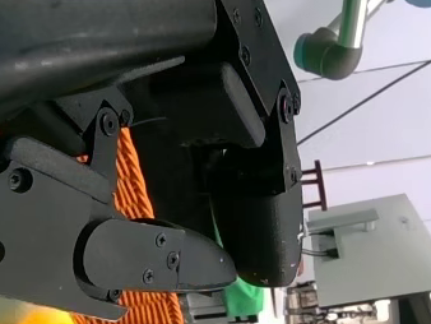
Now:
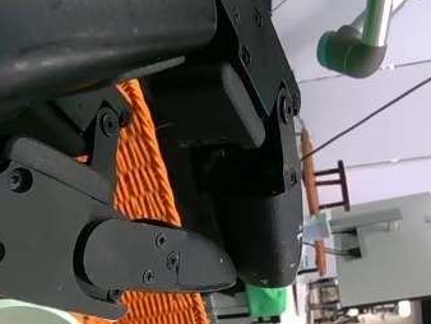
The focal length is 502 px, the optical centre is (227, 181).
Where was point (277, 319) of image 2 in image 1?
[254, 319]
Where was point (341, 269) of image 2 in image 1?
[318, 270]
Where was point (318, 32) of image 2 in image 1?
[295, 34]
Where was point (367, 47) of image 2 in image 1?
[344, 49]
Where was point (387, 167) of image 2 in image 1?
[363, 170]
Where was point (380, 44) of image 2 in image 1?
[356, 45]
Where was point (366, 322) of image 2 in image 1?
out of view
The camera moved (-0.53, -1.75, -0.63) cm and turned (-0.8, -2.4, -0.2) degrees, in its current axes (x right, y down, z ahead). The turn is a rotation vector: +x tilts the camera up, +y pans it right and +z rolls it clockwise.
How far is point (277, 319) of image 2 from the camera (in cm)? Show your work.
Match in image 1: (254, 319)
Lens distortion: small
Without the rotation = (254, 319) rotated by (0.8, 2.4, 0.2) degrees = (275, 312)
Parallax in y = 312 - 319 = -7 px, too small to triangulate
Depth by eye ≈ 100.4 cm
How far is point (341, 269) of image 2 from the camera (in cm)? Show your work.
Match in image 1: (318, 270)
Lens distortion: small
Without the rotation = (318, 270) rotated by (0.8, 2.4, 0.2) degrees = (339, 264)
Parallax in y = 264 - 269 = -5 px, too small to triangulate
Depth by eye ≈ 139.4 cm
